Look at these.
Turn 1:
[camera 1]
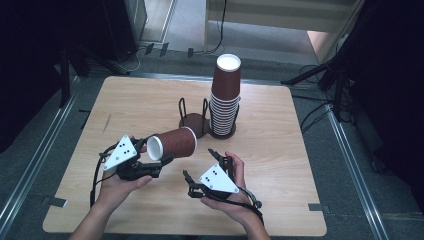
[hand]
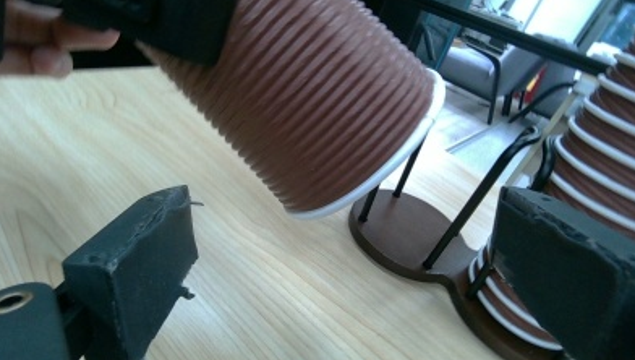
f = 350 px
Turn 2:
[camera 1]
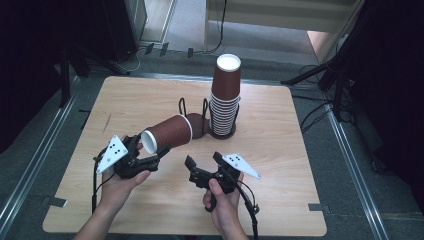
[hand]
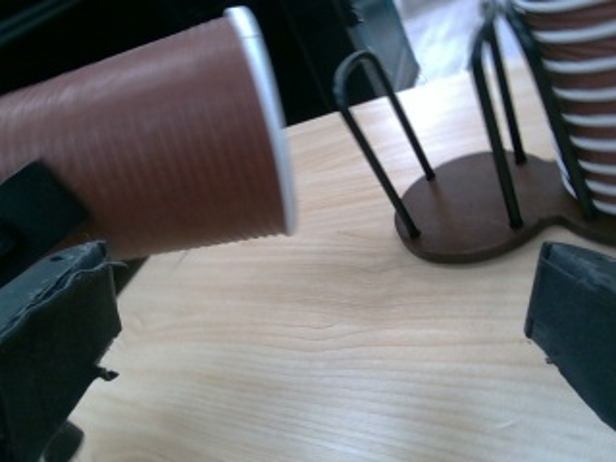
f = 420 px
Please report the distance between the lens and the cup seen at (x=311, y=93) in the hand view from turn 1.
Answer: ~11.2 centimetres
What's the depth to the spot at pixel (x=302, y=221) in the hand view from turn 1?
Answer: ~29.8 centimetres
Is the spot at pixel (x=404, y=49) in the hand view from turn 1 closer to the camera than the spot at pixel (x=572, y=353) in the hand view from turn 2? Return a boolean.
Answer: false
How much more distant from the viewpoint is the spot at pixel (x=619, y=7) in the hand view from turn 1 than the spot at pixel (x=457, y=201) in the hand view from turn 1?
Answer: ~280.7 centimetres
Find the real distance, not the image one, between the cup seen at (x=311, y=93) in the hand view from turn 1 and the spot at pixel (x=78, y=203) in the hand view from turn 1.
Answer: ~21.9 centimetres
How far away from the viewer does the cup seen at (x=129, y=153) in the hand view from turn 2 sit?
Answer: ~12.4 centimetres
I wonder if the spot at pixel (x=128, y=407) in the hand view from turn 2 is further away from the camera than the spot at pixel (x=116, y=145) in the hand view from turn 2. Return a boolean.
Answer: true
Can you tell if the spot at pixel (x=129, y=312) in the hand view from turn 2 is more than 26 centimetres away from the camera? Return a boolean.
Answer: true
